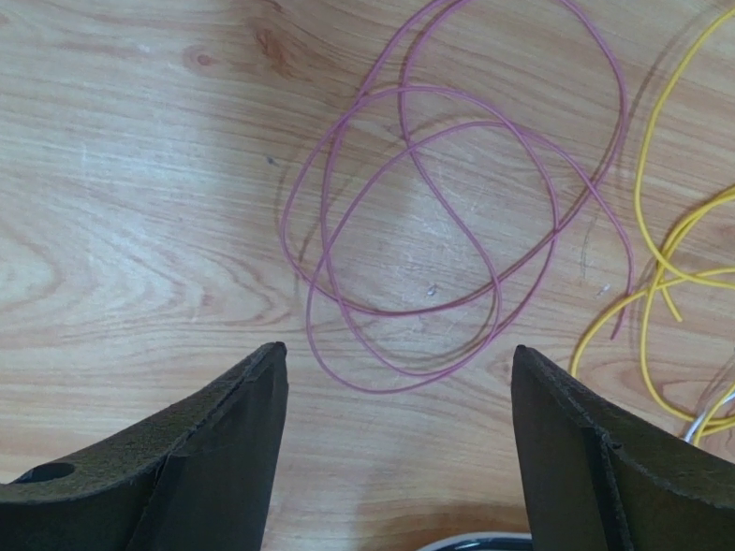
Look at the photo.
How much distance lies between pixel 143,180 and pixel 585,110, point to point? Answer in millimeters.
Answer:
Approximately 137 mm.
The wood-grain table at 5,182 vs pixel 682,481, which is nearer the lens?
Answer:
Pixel 682,481.
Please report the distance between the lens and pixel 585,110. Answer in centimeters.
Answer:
Approximately 19.0 cm.
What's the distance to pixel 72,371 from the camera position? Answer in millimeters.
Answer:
Approximately 204 mm.
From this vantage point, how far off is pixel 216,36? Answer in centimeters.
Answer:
Approximately 16.8 cm.
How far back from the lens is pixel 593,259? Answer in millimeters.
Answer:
Approximately 213 mm.
